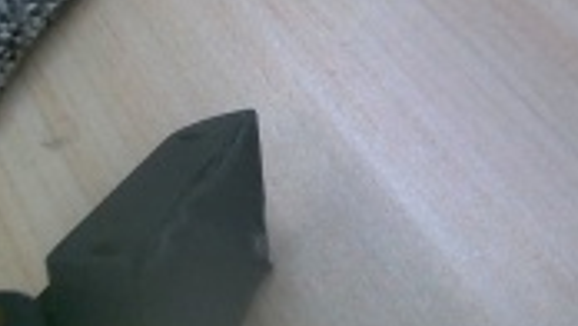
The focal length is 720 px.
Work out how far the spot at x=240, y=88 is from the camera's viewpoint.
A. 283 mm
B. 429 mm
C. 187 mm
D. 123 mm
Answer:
D
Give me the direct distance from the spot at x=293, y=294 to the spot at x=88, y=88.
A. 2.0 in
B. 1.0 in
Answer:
A
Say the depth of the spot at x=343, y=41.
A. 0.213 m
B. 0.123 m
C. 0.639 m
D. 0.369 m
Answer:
B
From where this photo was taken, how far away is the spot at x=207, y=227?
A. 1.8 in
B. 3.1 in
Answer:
B
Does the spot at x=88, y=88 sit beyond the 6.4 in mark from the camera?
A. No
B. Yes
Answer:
A
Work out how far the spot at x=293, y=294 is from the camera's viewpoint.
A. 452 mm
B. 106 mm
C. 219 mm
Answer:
B
